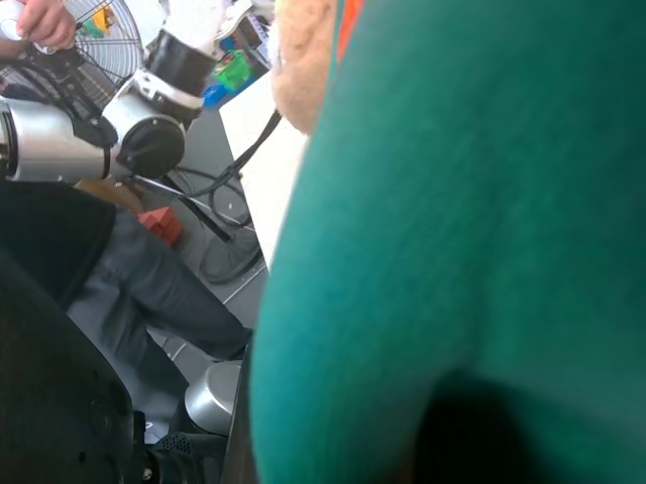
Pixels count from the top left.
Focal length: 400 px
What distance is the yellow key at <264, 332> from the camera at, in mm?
I don't see a yellow key.

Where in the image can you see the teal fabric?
<475, 203>

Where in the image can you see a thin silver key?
This image doesn't seem to have a thin silver key in it.

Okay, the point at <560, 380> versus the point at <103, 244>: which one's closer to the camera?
The point at <560, 380>.

